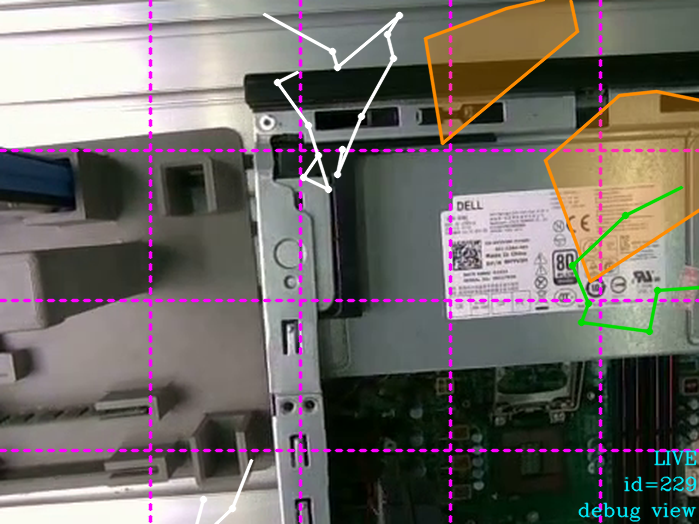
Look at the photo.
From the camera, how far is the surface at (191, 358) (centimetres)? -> 36.4cm
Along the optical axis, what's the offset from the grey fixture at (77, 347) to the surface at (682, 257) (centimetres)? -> -15.7cm
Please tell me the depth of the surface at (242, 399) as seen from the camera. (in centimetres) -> 36.6cm
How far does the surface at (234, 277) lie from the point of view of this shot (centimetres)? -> 36.2cm
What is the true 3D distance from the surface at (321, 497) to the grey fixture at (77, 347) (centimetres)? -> 22.8cm
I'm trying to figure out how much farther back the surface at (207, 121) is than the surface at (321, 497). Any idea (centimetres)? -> 16.3cm
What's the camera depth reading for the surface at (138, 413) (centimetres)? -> 34.4cm
